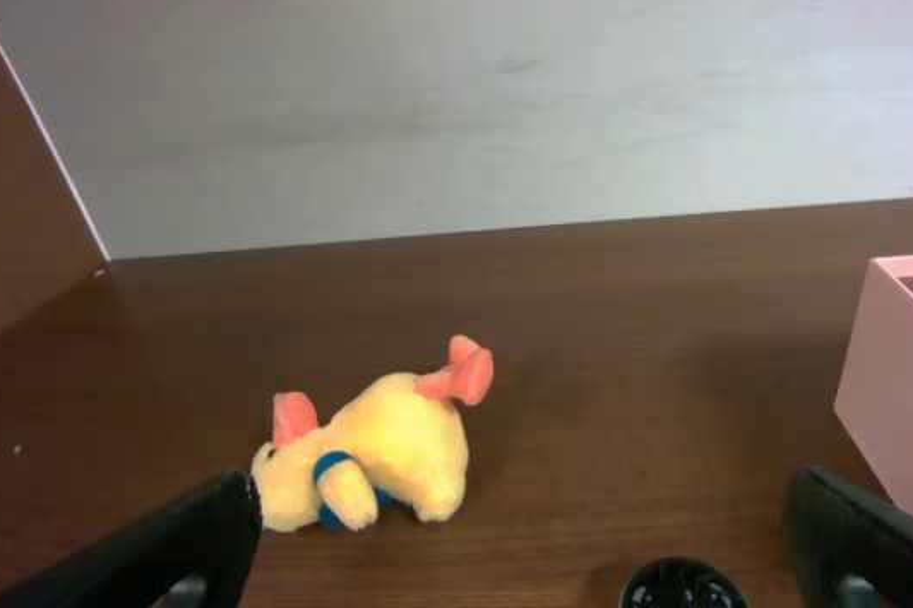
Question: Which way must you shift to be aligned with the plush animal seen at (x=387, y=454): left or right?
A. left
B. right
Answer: A. left

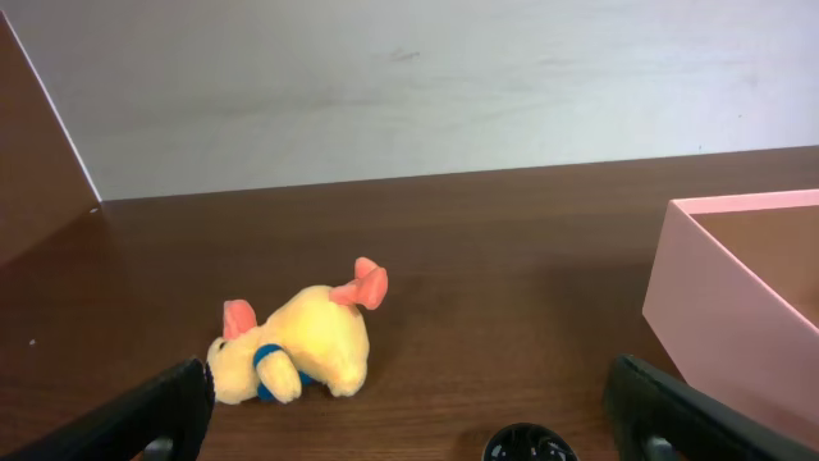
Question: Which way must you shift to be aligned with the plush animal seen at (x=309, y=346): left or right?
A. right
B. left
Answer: B. left

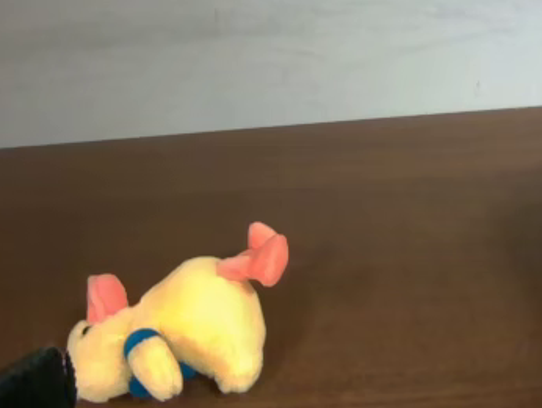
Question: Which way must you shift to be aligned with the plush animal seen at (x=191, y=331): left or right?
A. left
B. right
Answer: A. left

